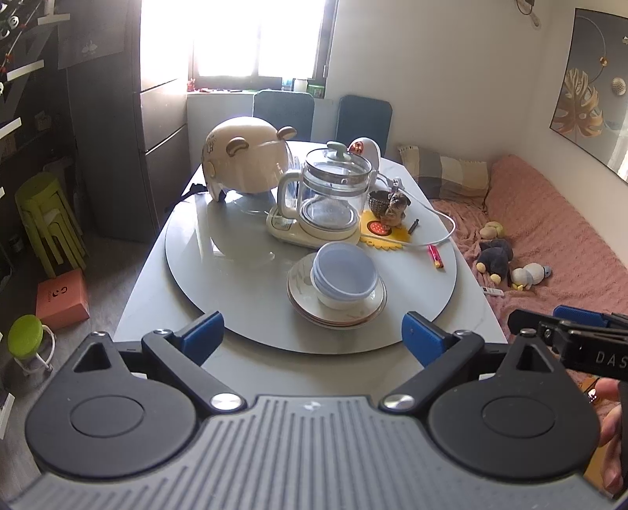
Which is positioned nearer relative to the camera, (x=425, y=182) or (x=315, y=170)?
(x=315, y=170)

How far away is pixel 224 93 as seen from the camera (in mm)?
1651

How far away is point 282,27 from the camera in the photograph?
1.520 m

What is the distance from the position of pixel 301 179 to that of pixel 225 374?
439mm

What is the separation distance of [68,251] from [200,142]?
1.130 m

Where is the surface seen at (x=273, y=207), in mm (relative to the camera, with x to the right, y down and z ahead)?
(-103, -113, 788)

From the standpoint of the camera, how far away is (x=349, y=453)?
0.152ft

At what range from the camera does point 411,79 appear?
1639mm

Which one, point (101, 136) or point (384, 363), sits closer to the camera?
point (384, 363)

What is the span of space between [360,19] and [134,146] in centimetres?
151.1

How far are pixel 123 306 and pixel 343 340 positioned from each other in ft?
4.555

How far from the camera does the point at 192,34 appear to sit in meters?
1.473

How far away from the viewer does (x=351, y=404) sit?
0.201 ft

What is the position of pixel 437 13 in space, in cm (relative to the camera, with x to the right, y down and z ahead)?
(80.6, -151.5, 133.1)

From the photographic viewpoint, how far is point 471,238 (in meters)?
1.555

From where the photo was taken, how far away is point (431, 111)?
176.6 centimetres

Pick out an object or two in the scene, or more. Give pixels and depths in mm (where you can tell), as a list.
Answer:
- nested blue bowls (345, 274): 553 mm
- stacked plates (337, 309): 544 mm
- glass kettle (329, 195)
- worktop (149, 297): 569 mm
- round turntable (235, 283): 617 mm
